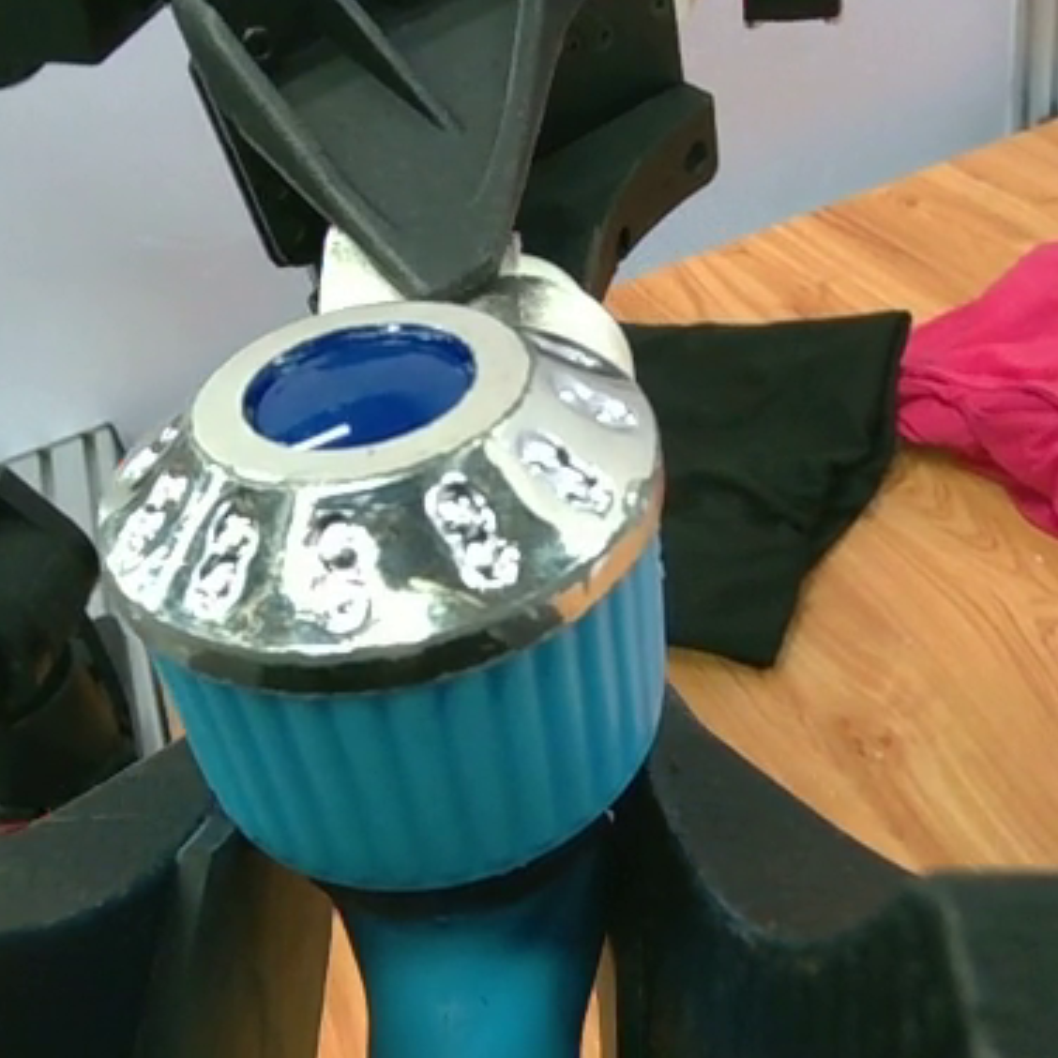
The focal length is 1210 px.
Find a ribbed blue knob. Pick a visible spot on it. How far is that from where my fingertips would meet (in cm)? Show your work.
Where the fingertips would meet: pixel (463, 657), depth ≈ 14.9 cm
Ribbed blue knob: pixel (378, 530), depth ≈ 7.2 cm
Ahead = object depth − fingertip depth = 7.2 − 14.9 = -7.7 cm
Right of the fingertips ≈ -0.2 cm
Down from the fingertips ≈ -1.8 cm
Total distance = √(ahead² + right² + down²) = √((-7.7)² + (-0.2)² + (-1.8)²) = 7.9 cm
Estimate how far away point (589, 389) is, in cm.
8.1
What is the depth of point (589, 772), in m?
0.08
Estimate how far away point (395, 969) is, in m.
0.09
